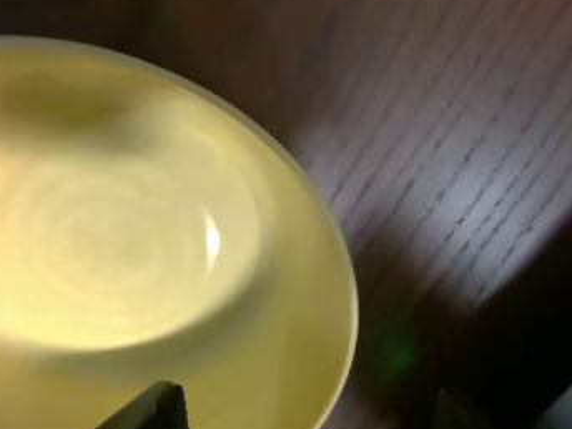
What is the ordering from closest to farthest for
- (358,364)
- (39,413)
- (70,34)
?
(70,34), (39,413), (358,364)

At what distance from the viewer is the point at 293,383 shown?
139mm

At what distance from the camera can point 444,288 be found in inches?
6.62

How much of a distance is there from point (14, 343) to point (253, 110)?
9.5 centimetres

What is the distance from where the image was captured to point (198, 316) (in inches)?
6.26

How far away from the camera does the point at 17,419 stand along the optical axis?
14.8cm

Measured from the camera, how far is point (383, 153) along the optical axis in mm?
147

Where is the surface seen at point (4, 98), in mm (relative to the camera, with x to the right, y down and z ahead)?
(-62, -26, 122)

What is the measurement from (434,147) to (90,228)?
9.6 centimetres

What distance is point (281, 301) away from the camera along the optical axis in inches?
5.85

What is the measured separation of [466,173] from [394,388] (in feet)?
0.260

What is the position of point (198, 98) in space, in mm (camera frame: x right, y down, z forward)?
(-21, -28, 131)

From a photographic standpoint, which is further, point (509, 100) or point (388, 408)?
point (388, 408)

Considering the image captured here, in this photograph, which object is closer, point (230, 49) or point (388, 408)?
point (230, 49)

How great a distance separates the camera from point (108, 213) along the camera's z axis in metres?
0.144

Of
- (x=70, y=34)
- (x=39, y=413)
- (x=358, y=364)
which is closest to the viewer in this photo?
(x=70, y=34)

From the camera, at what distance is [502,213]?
159 mm

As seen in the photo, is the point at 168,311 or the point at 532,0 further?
the point at 168,311

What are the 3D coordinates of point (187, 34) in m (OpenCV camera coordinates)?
(-0.023, -0.043, 0.130)

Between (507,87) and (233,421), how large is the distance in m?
0.116

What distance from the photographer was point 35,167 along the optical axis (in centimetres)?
13.7

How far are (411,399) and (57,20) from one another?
0.158 m

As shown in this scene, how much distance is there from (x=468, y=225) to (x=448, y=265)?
1.4cm
